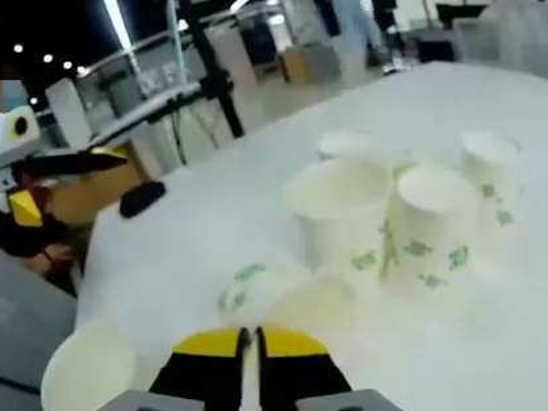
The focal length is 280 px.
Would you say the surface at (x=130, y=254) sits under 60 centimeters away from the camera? yes
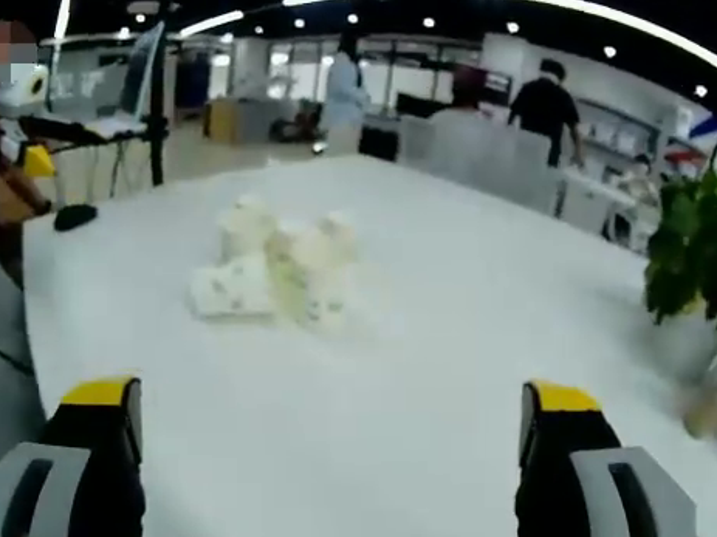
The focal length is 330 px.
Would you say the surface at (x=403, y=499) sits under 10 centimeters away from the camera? no
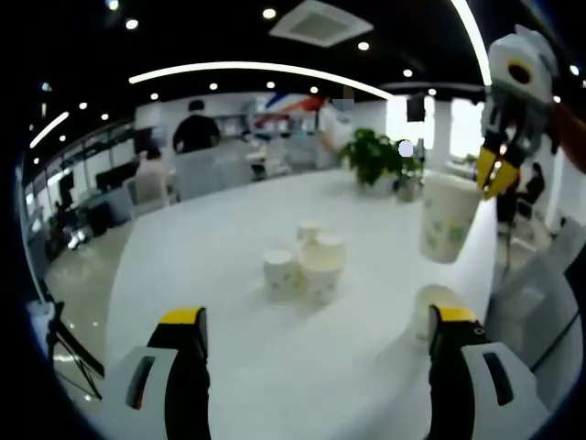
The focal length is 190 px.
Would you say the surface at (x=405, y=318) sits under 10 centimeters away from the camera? no
